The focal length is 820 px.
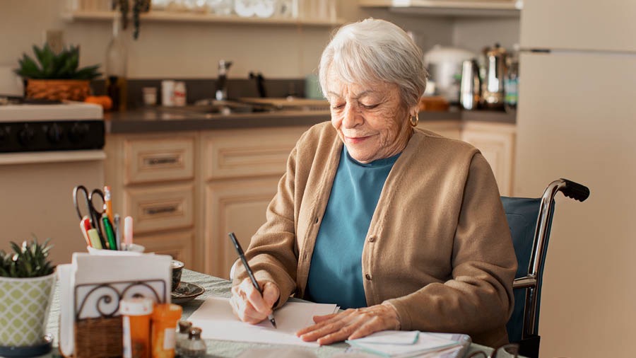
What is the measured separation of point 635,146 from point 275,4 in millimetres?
1912

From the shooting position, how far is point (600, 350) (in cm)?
289

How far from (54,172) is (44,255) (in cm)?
184

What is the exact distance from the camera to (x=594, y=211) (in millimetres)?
2871

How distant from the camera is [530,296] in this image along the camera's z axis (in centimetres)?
172

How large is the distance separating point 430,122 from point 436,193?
2.14m

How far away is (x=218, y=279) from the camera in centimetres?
161

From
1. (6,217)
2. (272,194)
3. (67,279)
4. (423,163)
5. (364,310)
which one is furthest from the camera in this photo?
(272,194)

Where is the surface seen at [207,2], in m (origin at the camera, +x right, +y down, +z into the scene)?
(-0.51, -0.82, 3.84)

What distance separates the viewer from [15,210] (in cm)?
286

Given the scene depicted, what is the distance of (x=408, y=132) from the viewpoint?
1.71 m

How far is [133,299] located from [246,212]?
2212mm

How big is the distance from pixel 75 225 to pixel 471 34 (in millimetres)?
2518

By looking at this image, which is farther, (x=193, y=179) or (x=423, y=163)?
(x=193, y=179)

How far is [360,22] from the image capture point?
164cm

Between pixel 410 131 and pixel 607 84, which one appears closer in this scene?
pixel 410 131

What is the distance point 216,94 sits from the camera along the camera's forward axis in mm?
3900

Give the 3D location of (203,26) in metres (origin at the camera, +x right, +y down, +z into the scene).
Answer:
(-0.54, -0.72, 3.90)

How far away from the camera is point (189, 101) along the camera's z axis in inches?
153

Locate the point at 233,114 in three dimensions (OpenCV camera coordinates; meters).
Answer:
(-0.33, -0.25, 3.21)

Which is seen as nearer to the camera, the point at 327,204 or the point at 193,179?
the point at 327,204

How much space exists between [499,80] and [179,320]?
2829mm

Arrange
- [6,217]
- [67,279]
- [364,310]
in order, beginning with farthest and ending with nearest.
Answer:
1. [6,217]
2. [364,310]
3. [67,279]
